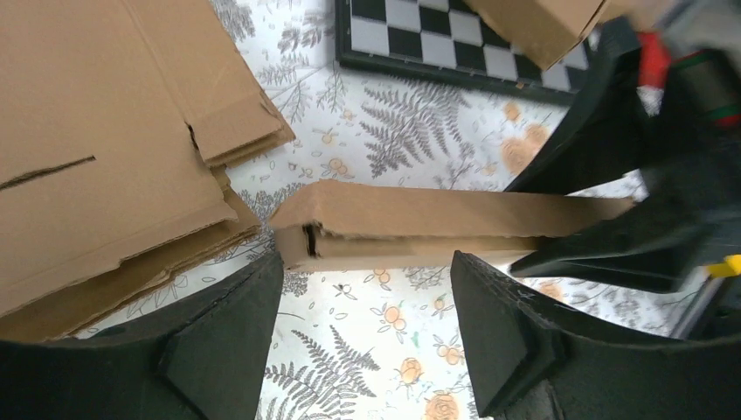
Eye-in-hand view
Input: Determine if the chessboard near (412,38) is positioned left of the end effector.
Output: nope
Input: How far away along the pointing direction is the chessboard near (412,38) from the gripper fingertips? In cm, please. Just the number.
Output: 28.1
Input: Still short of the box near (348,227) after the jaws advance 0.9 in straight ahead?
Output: nope
